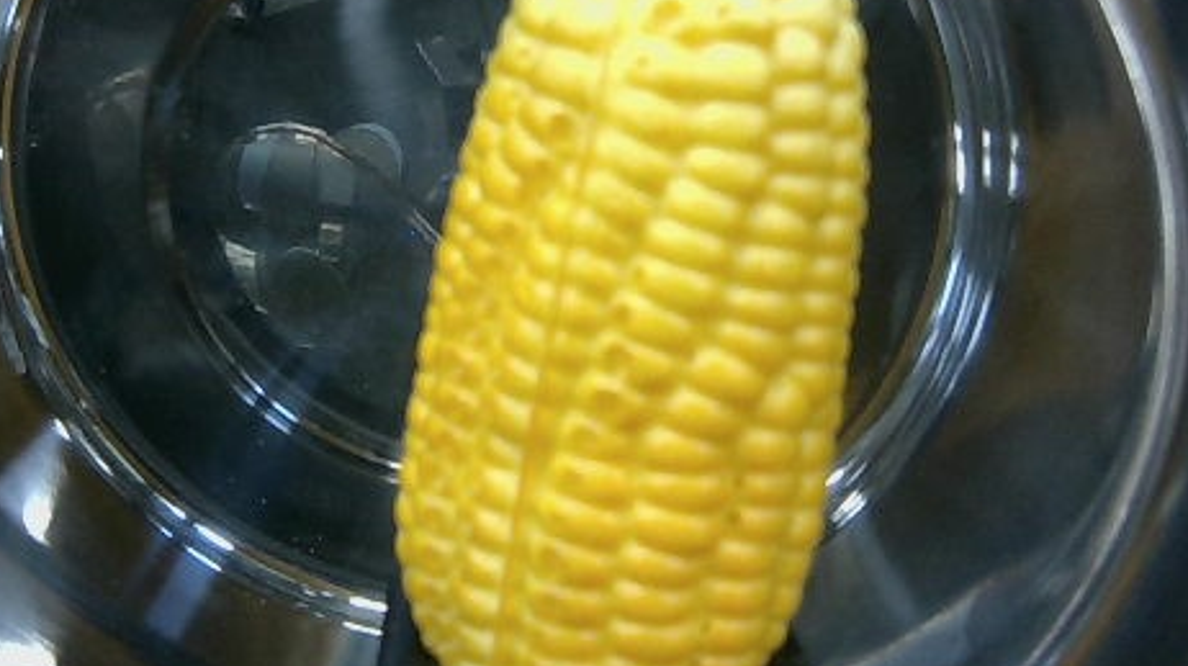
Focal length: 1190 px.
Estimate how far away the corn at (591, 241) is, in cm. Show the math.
True size ≈ 3.9 cm
Opposite edges: (447, 218), (856, 284)
Apparent size = √((856 − 447)² + (284 − 218)²) = 414 px
Depth = focal length × true size / apparent size = 1190 × 3.9 / 414 = 11.2 cm
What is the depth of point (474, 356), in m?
0.115
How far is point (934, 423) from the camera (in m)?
0.213
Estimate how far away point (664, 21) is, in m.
0.103
